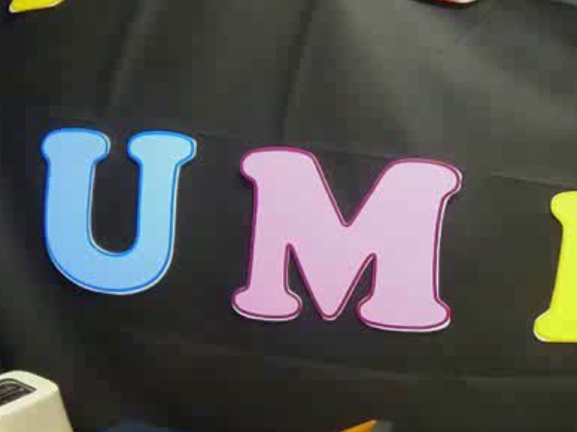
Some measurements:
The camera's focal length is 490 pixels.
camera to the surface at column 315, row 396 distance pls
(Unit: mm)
~772 mm.
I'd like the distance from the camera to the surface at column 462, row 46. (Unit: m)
~0.791 m.
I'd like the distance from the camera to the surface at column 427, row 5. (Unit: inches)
~31.7 in.
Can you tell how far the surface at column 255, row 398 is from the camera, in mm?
~788 mm.
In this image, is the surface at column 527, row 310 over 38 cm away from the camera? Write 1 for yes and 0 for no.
1
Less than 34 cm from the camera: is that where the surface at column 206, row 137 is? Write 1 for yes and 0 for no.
0
